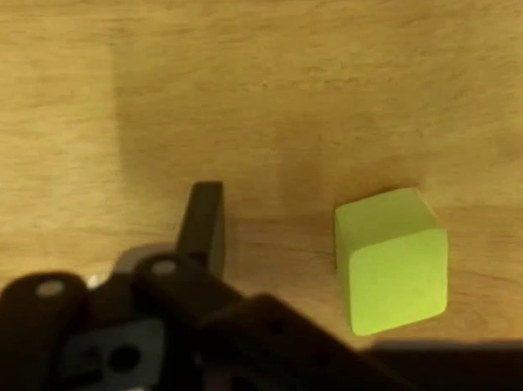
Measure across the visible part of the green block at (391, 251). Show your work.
True span ≈ 4.1 cm
Edges: (379, 194), (408, 323)
Span in pixels = √((408 - 379)² + (323 - 194)²) = 132 px
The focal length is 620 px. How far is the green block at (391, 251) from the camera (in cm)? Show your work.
Depth = focal length · true span / span in pixels = 620 · 4.1 / 132 = 19.3 cm
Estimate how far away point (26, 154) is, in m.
0.19
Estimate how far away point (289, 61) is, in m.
0.19
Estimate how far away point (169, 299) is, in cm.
10.5
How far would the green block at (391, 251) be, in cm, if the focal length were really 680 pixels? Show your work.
Depth = focal length · true span / span in pixels = 680 · 4.1 / 132 = 21.1 cm
